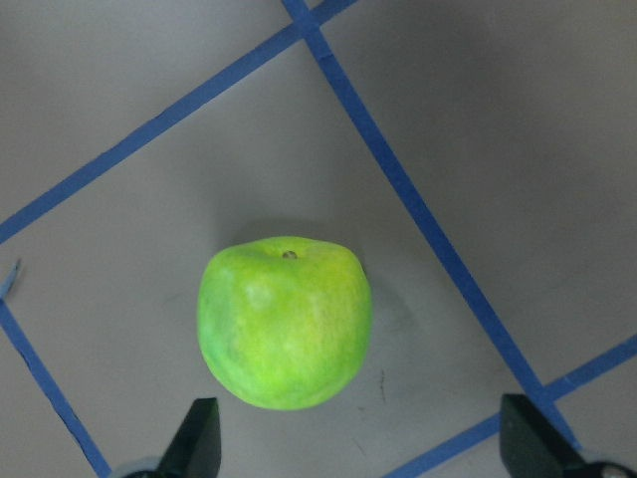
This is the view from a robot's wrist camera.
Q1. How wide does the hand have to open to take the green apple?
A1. Approx. 7.6cm.

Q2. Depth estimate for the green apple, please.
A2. Approx. 18.6cm.

